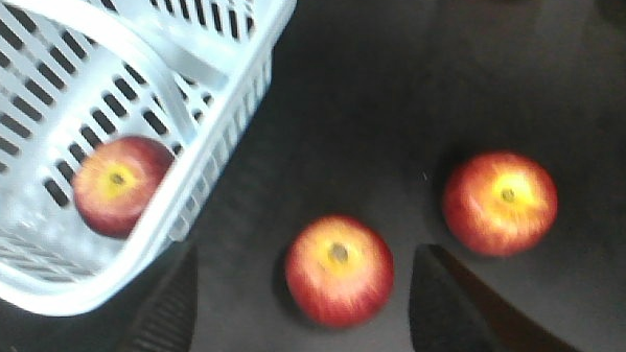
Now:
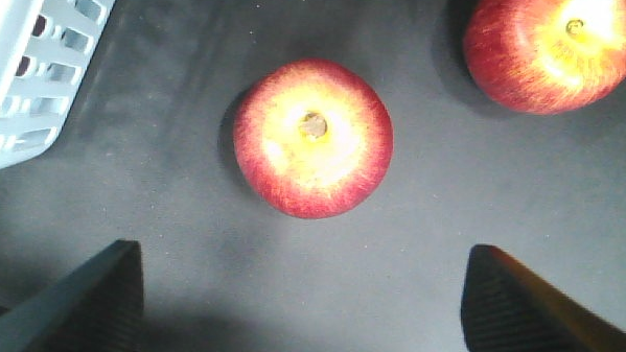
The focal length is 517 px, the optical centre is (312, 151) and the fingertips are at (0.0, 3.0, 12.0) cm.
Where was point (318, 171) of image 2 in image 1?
[342, 284]
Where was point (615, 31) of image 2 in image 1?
[533, 197]
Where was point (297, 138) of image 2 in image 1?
[327, 261]
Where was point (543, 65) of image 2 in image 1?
[488, 217]
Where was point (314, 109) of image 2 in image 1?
[338, 242]
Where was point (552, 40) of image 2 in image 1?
[491, 201]
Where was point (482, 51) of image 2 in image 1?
[452, 212]
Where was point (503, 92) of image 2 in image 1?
[469, 238]
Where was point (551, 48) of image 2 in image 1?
[491, 206]
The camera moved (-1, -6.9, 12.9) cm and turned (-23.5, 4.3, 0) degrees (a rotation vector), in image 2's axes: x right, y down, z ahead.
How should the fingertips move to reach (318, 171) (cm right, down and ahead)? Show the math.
Same point in image 1: (342, 284)
Lens distortion: small
With the camera's turn undone = (342, 284) rotated by (23.5, -4.3, 0) degrees = (302, 68)
Shift in y = 68 - 171 = -103 px
Pixels from centre = 68 - 151 = -83 px
Depth = (focal length · move down - pixels from centre · move ahead) / shift = (517 · (-6.9) - (-83) · 12.9) / (-103) = (-3567.3 - (-1070.7)) / (-103) = -2496.6 / (-103) = 24.2 cm
Right of the camera = (x - centre x) · depth / focal length = (318 - 312) · 24.2 / 517 = 0.3 cm
Down from the camera = (y - centre y) · depth / focal length = (171 - 151) · 24.2 / 517 = 0.9 cm
Offset = (right, down, depth) - fingertips = (0.3, 0.9, 24.2) - (0.0, 3.0, 12.0) = (0.3, -2.1, 12.2) cm
Between the fingers? no
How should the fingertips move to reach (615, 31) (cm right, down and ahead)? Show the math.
Same point in image 1: (533, 197)
Lens distortion: small
With the camera's turn undone = (533, 197) rotated by (23.5, -4.3, 0) degrees = (498, -19)
Shift in x = 498 - 615 = -117 px
Pixels from centre = 498 - 312 = 186 px
Depth = (focal length · move right - pixels from centre · move ahead) / shift = (517 · (-1) - 186 · 12.9) / (-117) = (-517 - 2399.4) / (-117) = -2916.4 / (-117) = 24.9 cm
Right of the camera ≈ 14.3 cm
Down from the camera ≈ -5.7 cm
Offset = (right, down, depth) - fingertips = (14.3, -5.7, 24.9) - (0.0, 3.0, 12.0) = (14.3, -8.7, 12.9) cm
Between the fingers? no
